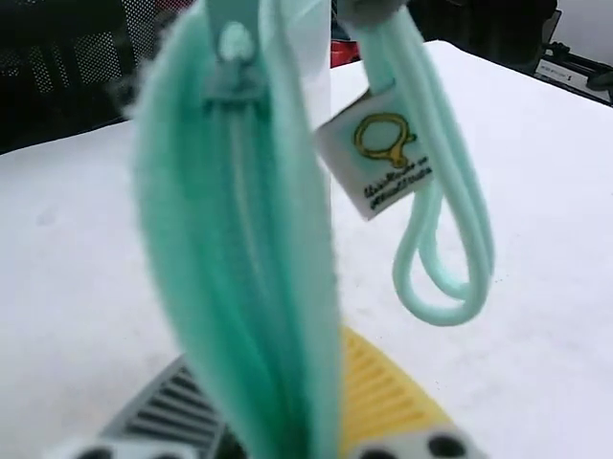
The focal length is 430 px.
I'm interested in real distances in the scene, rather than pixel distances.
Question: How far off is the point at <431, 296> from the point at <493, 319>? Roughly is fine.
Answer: approximately 0.04m

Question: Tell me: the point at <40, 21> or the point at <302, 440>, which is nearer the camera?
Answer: the point at <302, 440>

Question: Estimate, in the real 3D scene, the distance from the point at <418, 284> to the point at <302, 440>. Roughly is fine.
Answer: approximately 0.24m

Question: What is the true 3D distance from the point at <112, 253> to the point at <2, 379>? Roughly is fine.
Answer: approximately 0.11m

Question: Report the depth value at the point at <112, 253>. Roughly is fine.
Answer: approximately 0.33m

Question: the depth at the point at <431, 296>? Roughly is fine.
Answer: approximately 0.31m

